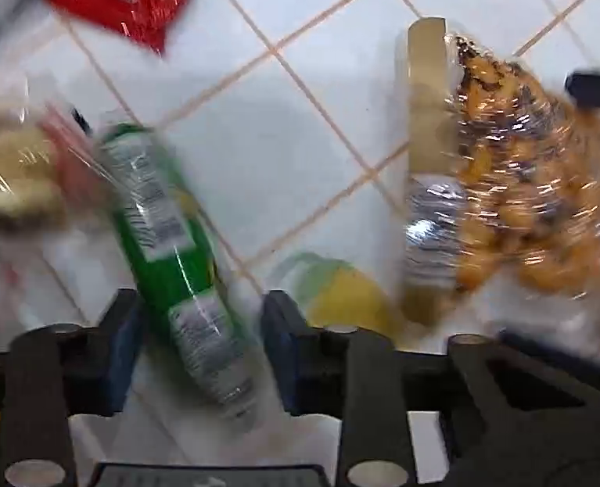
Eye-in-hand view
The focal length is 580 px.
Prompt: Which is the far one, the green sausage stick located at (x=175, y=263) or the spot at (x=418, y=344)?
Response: the spot at (x=418, y=344)

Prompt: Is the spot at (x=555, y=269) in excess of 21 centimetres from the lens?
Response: no

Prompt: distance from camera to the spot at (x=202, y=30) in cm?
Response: approx. 16.4 centimetres

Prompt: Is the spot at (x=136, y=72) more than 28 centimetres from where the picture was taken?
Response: no

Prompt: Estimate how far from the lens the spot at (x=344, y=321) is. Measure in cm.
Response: approx. 16.5 centimetres

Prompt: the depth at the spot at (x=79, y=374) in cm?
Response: approx. 9.5 centimetres

